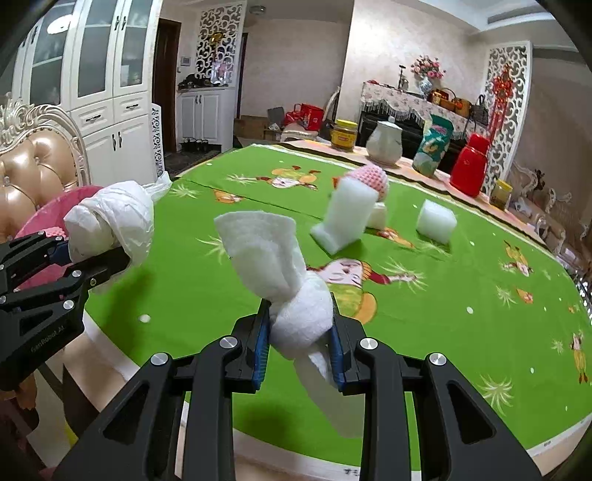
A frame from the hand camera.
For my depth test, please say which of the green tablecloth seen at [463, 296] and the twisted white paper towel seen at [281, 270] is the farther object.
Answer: green tablecloth
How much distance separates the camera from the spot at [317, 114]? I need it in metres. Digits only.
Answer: 2.46
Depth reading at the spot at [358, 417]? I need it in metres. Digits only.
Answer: 0.08
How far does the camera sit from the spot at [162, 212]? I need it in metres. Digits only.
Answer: 0.32
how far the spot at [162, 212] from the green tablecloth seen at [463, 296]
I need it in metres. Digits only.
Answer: 0.48
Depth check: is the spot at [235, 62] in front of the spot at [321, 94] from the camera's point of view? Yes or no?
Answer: yes
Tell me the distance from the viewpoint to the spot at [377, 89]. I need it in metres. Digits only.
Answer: 1.85
